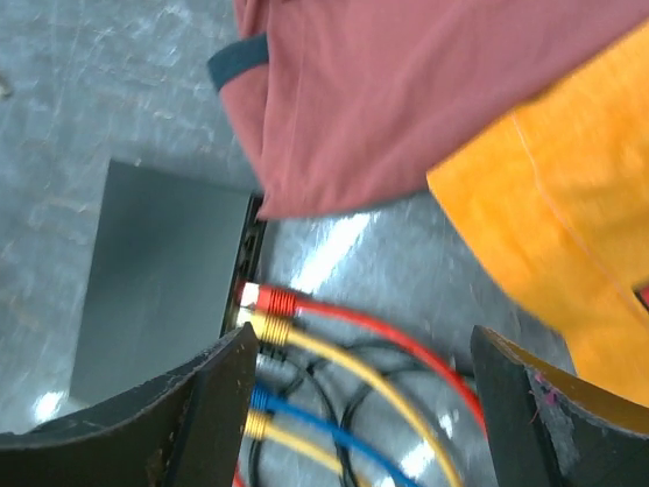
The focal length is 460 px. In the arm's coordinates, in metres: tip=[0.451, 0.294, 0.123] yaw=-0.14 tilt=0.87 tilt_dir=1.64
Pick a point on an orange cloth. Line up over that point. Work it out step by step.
Orange cloth: pixel (602, 191)
Going straight down, the gripper lands at: (412, 308)
Error right in the picture: about 0.084 m
Error up in the picture: about 0.051 m
Picture right, in the arm's axes = (cos(yaw), sin(yaw)) = (cos(-0.14), sin(-0.14)) = (0.990, -0.140)
Picture up, in the arm's axes = (-sin(yaw), cos(yaw)) = (0.140, 0.990)
Move = error right * picture right + error up * picture up = 0.084 * (0.990, -0.140) + 0.051 * (0.140, 0.990) = (0.090, 0.039) m
Target = tip + move = (0.451, 0.294) + (0.090, 0.039) = (0.541, 0.333) m
Length of the move = sqrt(0.090^2 + 0.039^2) = 0.098 m
Lined up to begin with (within 0.02 m)? 0.098 >= 0.02, so no
